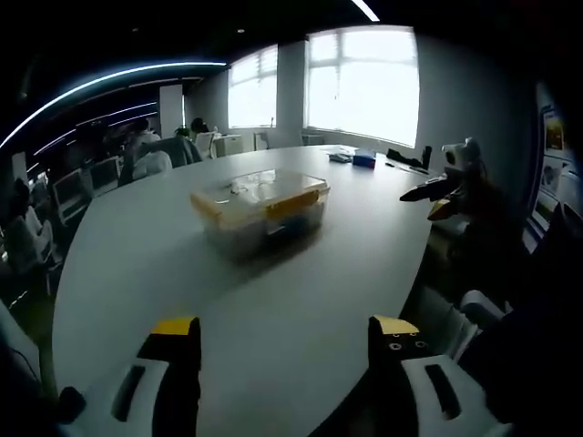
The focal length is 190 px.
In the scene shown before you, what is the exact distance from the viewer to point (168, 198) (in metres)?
0.53

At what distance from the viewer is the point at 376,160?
1213 mm

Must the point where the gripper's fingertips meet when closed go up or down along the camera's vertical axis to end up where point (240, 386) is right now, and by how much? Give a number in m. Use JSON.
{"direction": "down", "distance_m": 0.099}

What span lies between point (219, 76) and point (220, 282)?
5.60 m

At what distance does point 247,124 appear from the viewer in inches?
144.45

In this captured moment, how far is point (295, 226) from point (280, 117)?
128.61 inches

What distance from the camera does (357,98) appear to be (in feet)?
6.59

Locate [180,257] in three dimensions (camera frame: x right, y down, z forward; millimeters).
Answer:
(-190, 47, 300)

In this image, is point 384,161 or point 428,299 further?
point 384,161

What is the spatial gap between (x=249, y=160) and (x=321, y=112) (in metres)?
2.17

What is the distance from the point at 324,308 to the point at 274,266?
10.4 centimetres

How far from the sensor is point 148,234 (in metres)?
0.36

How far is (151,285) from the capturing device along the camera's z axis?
0.24 metres

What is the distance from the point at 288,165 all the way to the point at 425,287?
2.599ft

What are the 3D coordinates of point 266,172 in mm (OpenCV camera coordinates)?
(-48, -126, 403)

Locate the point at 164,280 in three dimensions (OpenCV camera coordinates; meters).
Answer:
(-0.195, 0.078, 0.249)

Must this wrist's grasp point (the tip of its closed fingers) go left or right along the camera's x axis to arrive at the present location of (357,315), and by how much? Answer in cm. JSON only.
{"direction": "right", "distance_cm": 8.8}

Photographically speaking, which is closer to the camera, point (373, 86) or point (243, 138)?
point (373, 86)

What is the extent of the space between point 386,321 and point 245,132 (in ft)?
14.38

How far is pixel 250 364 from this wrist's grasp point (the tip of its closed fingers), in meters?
0.10

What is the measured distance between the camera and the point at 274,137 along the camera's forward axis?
1.70 m

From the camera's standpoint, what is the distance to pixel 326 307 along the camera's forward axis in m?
0.23

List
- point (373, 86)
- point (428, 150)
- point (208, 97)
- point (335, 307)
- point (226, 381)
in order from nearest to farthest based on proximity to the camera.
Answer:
1. point (226, 381)
2. point (335, 307)
3. point (428, 150)
4. point (373, 86)
5. point (208, 97)

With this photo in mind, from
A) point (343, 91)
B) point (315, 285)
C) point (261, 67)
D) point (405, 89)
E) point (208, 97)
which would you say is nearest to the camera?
point (315, 285)

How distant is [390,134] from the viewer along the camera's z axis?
75.95 inches

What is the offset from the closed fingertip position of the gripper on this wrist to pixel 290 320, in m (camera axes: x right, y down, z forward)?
(0.004, 0.055, 0.086)

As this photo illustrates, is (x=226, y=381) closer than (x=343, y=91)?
Yes
